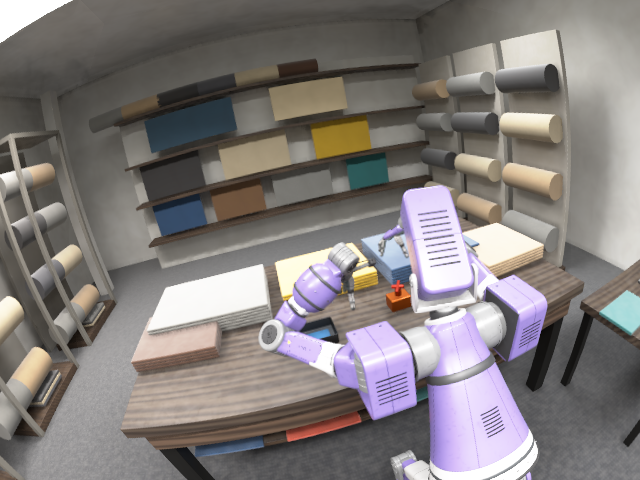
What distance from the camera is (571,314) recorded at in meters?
1.933

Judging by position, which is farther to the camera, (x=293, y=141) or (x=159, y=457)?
(x=293, y=141)

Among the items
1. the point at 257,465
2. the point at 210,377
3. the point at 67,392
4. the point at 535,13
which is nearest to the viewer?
the point at 210,377

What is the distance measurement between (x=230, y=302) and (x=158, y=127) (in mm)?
3235

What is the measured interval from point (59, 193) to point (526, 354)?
608.1 centimetres

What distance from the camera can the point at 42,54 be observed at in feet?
6.920

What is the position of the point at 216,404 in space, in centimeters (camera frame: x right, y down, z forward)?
(-36.8, 58.5, 99.4)

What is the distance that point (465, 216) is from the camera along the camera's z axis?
421.6 centimetres

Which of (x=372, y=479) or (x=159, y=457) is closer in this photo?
(x=372, y=479)

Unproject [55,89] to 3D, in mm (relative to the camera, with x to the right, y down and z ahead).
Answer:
(-4035, -2296, 3306)

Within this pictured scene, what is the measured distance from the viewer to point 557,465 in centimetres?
98.9

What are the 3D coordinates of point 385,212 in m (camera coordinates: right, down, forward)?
(1.022, -0.429, 4.908)

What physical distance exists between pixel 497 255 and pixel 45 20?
385.3 centimetres

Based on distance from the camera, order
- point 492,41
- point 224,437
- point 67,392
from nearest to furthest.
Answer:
1. point 224,437
2. point 67,392
3. point 492,41

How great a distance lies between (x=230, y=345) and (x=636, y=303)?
202.7 centimetres

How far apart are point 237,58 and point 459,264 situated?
481.8cm

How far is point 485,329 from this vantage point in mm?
648

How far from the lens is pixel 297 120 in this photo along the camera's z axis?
4176 millimetres

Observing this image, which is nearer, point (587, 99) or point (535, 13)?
point (587, 99)

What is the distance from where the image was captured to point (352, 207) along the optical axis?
4.766 m

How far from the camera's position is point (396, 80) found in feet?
13.936

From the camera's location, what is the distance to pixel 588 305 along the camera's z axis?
46.86 inches

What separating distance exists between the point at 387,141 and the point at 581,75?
2.903 m
